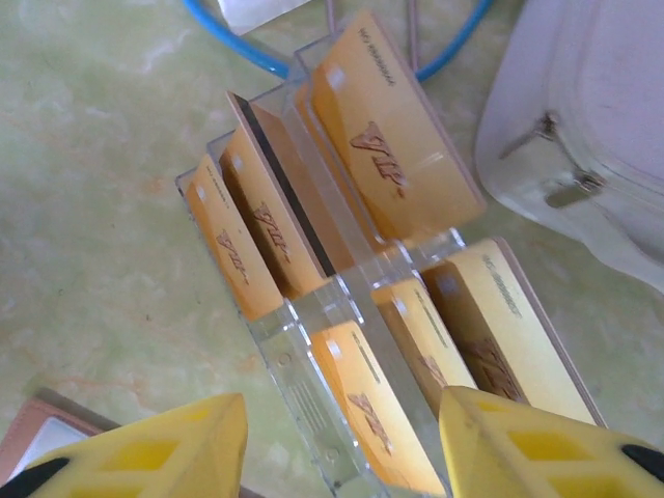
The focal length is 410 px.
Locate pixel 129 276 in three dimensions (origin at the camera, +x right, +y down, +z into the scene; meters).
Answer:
(-0.123, 0.016, 0.240)

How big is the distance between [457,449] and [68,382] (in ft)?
0.770

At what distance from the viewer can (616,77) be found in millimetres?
178

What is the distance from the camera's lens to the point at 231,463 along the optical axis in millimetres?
83

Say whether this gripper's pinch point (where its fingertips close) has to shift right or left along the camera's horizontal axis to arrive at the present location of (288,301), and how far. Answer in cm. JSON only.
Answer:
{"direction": "left", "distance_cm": 2.5}

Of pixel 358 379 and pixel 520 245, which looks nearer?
pixel 358 379

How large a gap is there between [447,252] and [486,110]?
14.4cm

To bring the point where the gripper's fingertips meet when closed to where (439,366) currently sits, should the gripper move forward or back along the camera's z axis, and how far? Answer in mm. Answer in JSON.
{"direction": "forward", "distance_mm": 75}

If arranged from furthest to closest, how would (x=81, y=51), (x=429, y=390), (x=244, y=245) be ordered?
(x=81, y=51)
(x=244, y=245)
(x=429, y=390)

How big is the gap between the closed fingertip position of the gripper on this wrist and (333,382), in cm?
12.1

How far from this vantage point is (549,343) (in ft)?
0.466

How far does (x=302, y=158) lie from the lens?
0.188 meters

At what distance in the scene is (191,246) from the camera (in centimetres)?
24.6

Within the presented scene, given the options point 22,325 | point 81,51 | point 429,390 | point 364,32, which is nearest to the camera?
point 364,32

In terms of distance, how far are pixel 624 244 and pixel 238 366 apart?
0.228m

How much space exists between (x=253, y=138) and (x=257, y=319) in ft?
0.370

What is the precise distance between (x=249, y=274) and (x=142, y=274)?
0.247 ft

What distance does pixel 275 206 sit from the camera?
7.27 inches

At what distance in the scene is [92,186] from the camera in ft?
0.802

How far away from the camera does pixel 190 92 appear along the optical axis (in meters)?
0.256

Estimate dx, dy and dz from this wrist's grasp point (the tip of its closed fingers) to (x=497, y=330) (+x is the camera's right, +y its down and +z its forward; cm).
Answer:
(6.0, -0.6, 6.1)

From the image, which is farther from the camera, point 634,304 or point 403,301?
point 634,304

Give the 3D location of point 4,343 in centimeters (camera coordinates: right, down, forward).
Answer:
(-19.0, 5.4, 23.0)

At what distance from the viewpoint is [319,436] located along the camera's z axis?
0.239 metres

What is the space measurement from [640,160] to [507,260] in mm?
89

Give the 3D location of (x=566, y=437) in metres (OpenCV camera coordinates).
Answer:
(0.040, 0.032, 0.068)

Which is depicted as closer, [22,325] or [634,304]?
[22,325]
